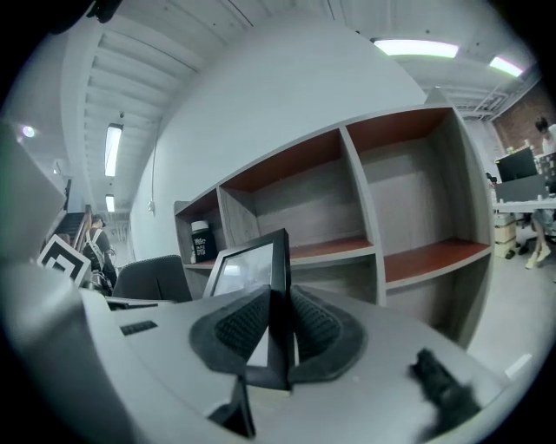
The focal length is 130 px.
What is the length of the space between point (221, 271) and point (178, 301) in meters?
0.602

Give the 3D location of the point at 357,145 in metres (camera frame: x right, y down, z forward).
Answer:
(0.165, -0.171, 0.238)

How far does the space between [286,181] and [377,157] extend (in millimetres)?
248

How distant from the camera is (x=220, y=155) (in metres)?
0.495

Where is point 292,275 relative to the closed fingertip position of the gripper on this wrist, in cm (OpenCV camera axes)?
(3.8, 10.4, 26.7)

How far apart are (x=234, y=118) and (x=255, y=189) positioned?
0.371m

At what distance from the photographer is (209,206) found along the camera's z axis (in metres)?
0.458

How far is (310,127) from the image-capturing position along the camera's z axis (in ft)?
1.077

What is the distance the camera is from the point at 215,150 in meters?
0.510

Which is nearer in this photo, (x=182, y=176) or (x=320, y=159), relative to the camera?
(x=320, y=159)

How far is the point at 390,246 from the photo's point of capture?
0.256m

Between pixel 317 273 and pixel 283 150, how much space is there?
0.314m

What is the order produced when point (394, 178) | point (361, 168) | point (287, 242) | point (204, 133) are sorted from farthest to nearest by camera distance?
point (204, 133) > point (394, 178) > point (361, 168) > point (287, 242)

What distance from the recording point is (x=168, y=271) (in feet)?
1.480

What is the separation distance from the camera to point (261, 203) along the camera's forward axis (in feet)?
1.341

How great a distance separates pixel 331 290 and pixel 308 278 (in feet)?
0.235

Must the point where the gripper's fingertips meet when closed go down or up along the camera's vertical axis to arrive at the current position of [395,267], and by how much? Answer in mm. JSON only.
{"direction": "down", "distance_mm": 34}

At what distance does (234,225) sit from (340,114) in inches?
16.93

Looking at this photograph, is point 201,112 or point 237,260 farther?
point 201,112

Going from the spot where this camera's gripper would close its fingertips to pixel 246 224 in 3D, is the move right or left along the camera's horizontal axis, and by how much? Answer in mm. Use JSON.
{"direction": "left", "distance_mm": 97}

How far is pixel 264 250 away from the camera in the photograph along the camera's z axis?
145 millimetres

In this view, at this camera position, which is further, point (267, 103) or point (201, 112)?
point (201, 112)

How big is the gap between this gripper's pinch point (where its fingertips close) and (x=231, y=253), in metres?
0.082

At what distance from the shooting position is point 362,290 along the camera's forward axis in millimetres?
287

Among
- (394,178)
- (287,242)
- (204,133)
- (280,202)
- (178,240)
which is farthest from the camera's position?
(204,133)

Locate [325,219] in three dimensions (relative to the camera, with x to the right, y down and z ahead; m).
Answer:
(0.111, -0.008, 0.325)

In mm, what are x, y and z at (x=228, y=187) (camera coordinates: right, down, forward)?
(-147, -96, 333)
